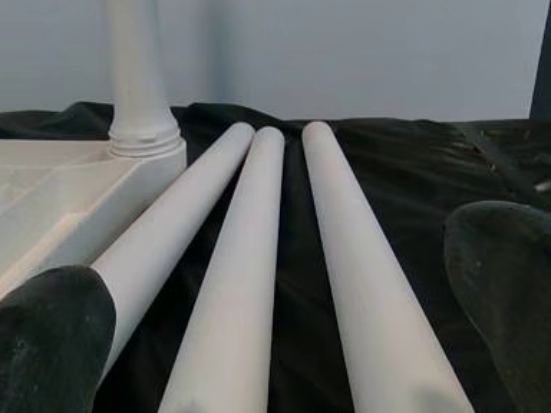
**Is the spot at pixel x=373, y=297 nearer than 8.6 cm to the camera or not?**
nope

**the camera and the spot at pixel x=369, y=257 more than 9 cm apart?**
yep

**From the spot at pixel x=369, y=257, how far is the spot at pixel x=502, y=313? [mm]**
The distance is about 132 mm.

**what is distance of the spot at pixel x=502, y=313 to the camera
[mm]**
I'd say 89 mm.

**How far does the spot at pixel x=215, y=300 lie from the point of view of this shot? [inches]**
7.8 in from the camera.

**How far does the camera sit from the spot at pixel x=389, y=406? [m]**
0.160 m.

